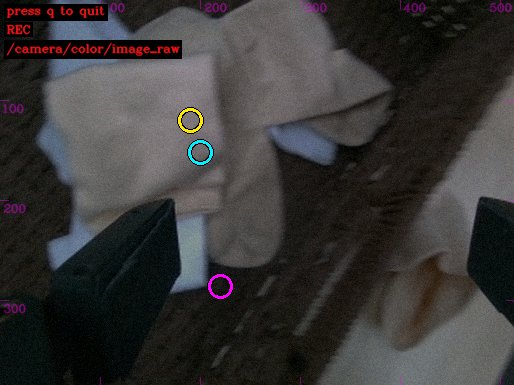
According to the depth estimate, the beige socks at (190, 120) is eighteen centimetres from the camera.
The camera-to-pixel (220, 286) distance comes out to twenty-three centimetres.
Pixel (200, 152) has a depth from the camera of eighteen centimetres.
